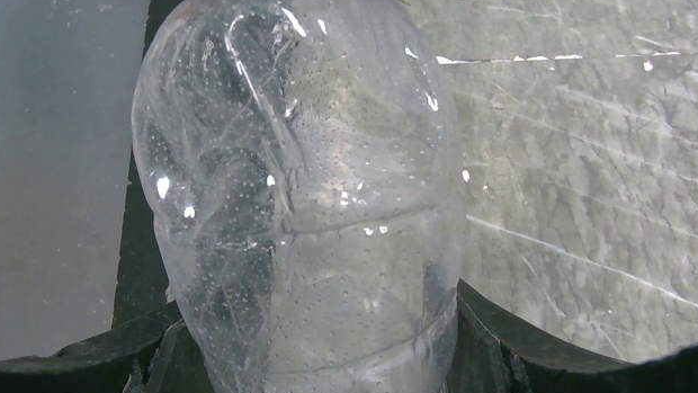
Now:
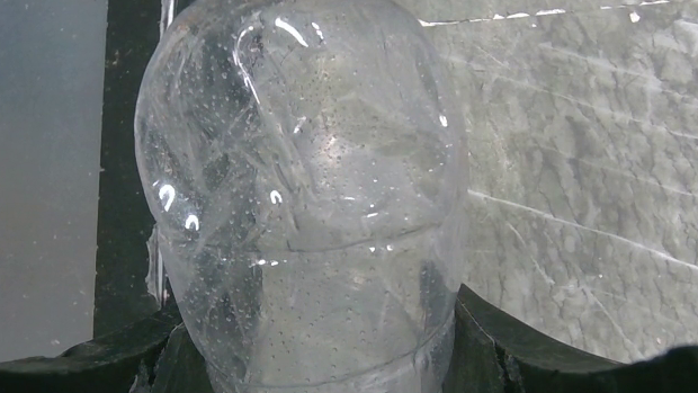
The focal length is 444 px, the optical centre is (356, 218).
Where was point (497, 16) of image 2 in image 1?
[517, 58]
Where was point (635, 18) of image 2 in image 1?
[648, 67]
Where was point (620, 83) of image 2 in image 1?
[633, 128]
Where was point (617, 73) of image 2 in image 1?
[630, 118]
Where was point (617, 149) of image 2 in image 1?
[628, 189]
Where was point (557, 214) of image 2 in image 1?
[570, 249]
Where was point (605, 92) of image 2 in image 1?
[618, 135]
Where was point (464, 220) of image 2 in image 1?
[479, 250]
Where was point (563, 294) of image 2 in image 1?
[573, 327]
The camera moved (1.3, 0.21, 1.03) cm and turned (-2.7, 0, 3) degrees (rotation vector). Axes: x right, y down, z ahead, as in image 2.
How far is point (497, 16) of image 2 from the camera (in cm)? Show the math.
In image 1: (517, 58)
Lens distortion: small
Corrected for the turn = (517, 58) rotated by (2.7, 0, -3) degrees = (511, 26)
Disparity in x = 511 - 497 = 14 px
Pixels from centre = 511 - 356 = 155 px
Depth = (focal length × move right - pixels from centre × move ahead) / disparity = (444 × 1.3 - 155 × 1.03) / 14 = (577.2 - 159.65) / 14 = 417.55 / 14 = 29.8 cm
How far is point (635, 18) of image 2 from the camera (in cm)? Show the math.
In image 1: (648, 67)
Lens distortion: small
Corrected for the turn = (648, 67) rotated by (2.7, 0, -3) degrees = (644, 28)
Disparity in y = 28 - 18 = 10 px
Pixels from centre = 28 - 218 = -190 px
Depth = (focal length × move down - pixels from centre × move ahead) / disparity = (444 × 0.21 - (-190) × 1.03) / 10 = (93.24 - (-195.7)) / 10 = 288.94 / 10 = 28.9 cm
